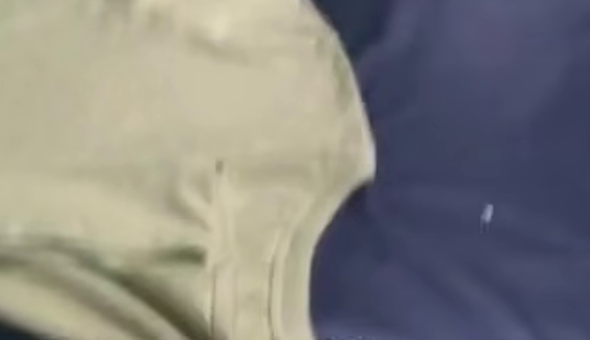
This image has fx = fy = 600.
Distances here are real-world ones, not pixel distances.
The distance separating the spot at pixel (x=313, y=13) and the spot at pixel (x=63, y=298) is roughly 299 millimetres.
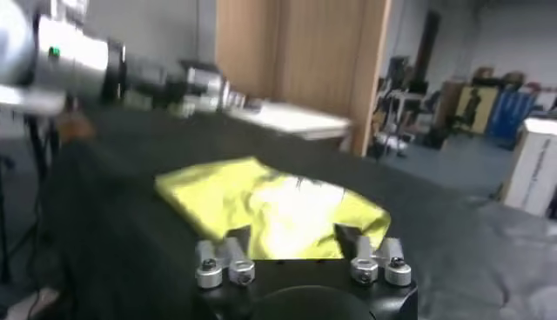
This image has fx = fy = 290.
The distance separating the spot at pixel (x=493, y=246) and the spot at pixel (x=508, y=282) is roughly 79 millimetres.
